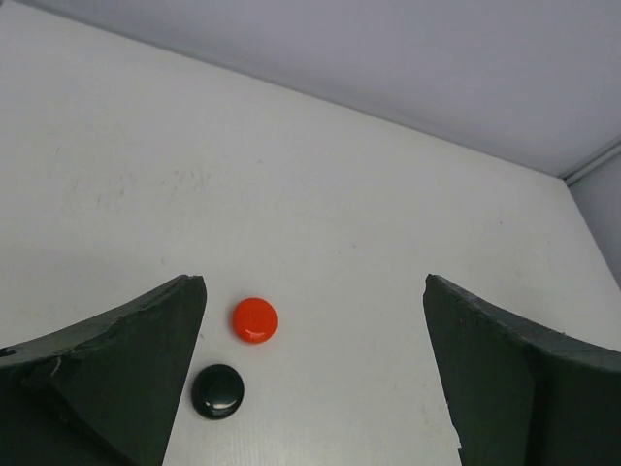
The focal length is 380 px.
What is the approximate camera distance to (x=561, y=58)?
64.8 centimetres

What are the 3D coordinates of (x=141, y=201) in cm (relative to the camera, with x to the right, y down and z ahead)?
(-19.1, -4.0, 42.6)

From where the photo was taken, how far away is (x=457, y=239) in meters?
0.62

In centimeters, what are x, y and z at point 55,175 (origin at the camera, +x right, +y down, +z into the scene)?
(-27.2, -6.6, 40.1)

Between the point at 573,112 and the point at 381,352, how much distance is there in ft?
2.16

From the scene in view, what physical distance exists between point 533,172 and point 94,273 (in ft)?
2.88

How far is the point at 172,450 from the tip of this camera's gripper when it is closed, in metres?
0.27

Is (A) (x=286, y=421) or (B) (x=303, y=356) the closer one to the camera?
(A) (x=286, y=421)

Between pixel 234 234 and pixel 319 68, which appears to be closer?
pixel 234 234

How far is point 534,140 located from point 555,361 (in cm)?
89.5

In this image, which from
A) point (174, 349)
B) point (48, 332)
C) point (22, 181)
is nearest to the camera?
point (174, 349)

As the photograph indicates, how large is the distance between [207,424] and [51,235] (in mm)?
236

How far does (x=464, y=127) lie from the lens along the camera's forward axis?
30.37 inches

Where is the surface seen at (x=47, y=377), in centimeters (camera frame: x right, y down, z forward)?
(-4.5, 2.4, 6.5)

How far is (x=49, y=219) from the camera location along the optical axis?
376 millimetres

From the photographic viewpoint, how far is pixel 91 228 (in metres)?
0.39

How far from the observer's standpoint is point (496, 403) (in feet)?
0.29

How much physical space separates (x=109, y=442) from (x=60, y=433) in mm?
18

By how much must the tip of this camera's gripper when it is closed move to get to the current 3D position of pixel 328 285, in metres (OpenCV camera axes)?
(0.022, 0.043, 0.323)

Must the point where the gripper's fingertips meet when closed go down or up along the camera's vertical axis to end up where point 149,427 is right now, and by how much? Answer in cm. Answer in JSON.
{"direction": "down", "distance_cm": 3.5}

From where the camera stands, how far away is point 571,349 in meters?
0.08

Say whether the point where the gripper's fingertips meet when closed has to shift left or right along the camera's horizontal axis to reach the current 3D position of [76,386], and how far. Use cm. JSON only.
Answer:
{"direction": "left", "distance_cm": 4.5}

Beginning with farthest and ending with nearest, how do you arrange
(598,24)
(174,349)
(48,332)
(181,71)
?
1. (598,24)
2. (181,71)
3. (48,332)
4. (174,349)

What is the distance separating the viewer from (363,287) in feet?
1.62

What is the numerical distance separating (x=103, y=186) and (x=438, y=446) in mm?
472

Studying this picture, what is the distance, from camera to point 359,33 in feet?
1.94

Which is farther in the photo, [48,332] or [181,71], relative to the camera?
[181,71]
